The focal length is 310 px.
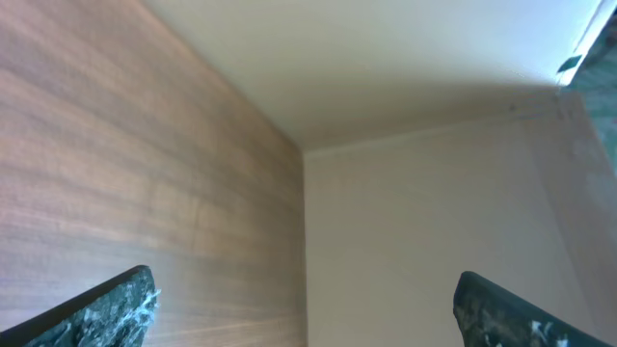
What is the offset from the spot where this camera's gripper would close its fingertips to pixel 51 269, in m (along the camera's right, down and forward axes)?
(-0.279, 0.070, 0.241)

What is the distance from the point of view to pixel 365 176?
0.99 meters

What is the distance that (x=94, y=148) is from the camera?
15.94 inches

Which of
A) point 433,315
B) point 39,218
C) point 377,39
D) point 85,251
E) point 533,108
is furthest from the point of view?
point 533,108

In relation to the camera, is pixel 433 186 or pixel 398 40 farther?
pixel 433 186

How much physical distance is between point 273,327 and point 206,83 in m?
0.56

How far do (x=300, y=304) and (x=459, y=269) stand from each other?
436 millimetres

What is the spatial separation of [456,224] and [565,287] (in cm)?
26.4

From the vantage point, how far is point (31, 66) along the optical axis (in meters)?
0.35

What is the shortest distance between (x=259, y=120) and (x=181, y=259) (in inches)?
17.37

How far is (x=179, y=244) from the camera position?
1.666 feet

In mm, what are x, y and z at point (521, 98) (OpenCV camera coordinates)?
(582, -207, 848)

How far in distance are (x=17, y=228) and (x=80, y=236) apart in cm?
6.2

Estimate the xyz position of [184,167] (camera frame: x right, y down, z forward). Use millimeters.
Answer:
(-219, -13, 550)

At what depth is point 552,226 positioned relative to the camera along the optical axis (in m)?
0.76

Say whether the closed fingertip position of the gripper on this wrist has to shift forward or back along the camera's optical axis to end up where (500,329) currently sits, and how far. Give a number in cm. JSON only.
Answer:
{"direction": "back", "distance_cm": 2.1}

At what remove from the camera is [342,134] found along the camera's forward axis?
0.99 meters

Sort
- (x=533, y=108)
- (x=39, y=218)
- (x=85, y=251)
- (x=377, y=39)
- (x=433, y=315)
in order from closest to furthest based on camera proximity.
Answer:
(x=39, y=218), (x=85, y=251), (x=377, y=39), (x=433, y=315), (x=533, y=108)

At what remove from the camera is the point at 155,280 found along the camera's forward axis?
0.45 m

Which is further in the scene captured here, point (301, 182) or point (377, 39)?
point (301, 182)

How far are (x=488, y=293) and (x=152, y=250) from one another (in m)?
0.48

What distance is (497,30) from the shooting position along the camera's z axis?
0.62 metres

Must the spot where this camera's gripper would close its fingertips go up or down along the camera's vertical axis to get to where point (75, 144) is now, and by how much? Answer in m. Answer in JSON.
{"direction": "up", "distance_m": 0.071}

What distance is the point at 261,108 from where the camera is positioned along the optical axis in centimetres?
83.9

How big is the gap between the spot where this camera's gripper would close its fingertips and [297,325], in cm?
82.5

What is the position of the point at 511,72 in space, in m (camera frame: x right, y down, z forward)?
(0.487, -0.244, 0.743)

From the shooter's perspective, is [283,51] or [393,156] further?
[393,156]
